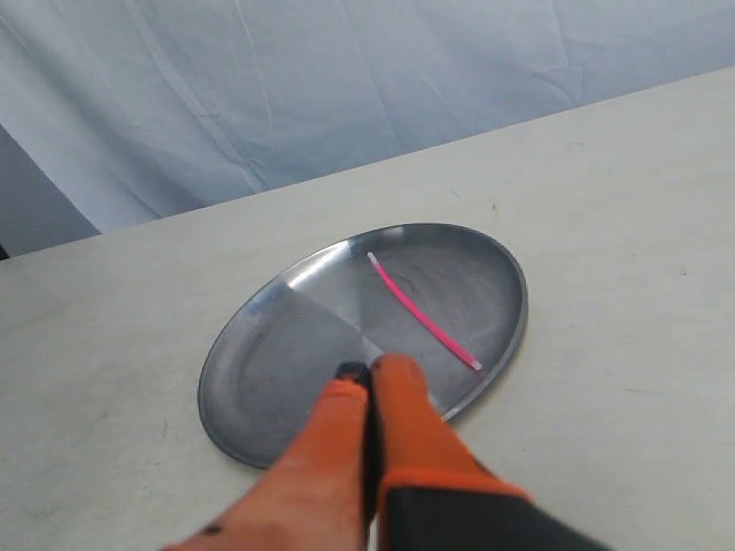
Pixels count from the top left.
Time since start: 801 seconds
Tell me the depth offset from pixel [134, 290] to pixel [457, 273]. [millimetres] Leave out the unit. -214
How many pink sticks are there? Just one
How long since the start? It has been 801 seconds since the start.
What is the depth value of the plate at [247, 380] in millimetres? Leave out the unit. 435
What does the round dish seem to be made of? Shiny grey metal
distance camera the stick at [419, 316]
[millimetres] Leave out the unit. 419
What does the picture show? An orange and black gripper reaches toward a round grey metal plate with a thin pink stick on it, on a pale tabletop with a whitish sheet behind.
